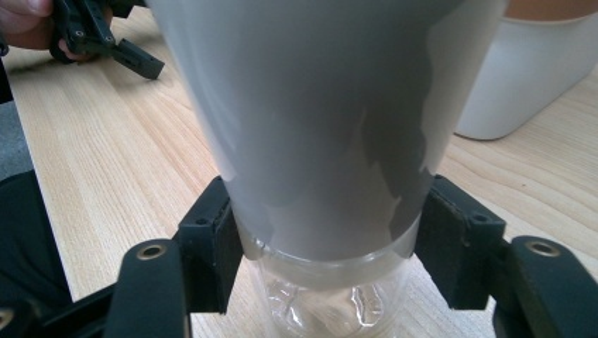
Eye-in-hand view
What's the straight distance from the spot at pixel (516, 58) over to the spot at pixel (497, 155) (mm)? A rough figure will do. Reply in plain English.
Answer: About 66mm, straight-line.
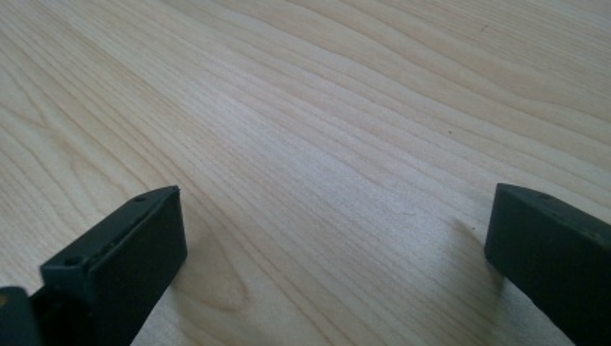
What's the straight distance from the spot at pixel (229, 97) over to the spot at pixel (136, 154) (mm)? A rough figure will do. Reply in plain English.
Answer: About 40mm, straight-line.
